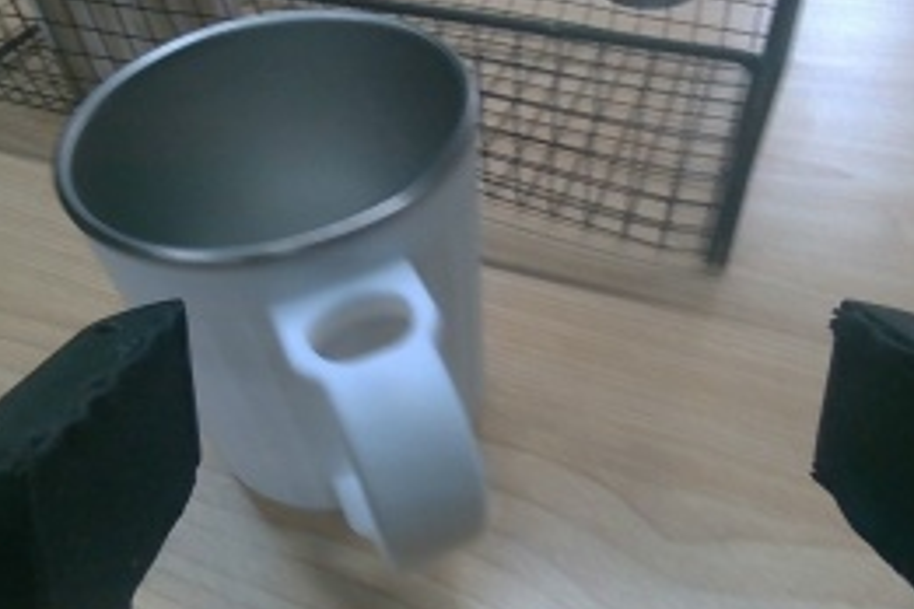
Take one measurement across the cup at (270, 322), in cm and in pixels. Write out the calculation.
Physical size ≈ 12.1 cm
Edge pixels: (265, 16), (274, 499)
Apparent size = √((274 − 265)² + (499 − 16)²) = 483 px
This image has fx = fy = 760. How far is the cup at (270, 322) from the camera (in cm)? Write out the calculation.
Depth = focal length × physical size / apparent size = 760 × 12.1 / 483 = 19.0 cm
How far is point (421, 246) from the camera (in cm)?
14.1
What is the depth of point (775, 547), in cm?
18.9
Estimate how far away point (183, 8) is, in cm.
32.2
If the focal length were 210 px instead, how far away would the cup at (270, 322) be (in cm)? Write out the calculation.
Depth = focal length × physical size / apparent size = 210 × 12.1 / 483 = 5.3 cm
